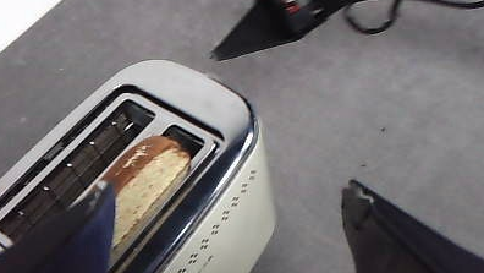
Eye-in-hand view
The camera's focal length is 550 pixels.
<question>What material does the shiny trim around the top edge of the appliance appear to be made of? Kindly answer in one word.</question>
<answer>Metal</answer>
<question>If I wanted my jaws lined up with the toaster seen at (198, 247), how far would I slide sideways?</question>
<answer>23 mm left</answer>
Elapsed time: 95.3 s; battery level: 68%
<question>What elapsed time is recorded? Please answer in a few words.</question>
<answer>95.3 s</answer>
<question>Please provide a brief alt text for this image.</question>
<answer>Bread in a two-slot toaster</answer>
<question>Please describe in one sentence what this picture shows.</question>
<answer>A slice of bread sits in one slot of a pale toaster on a grey surface, with dark gripper fingers visible at the edge of the view.</answer>
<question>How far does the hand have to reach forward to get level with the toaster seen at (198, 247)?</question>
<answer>225 mm</answer>
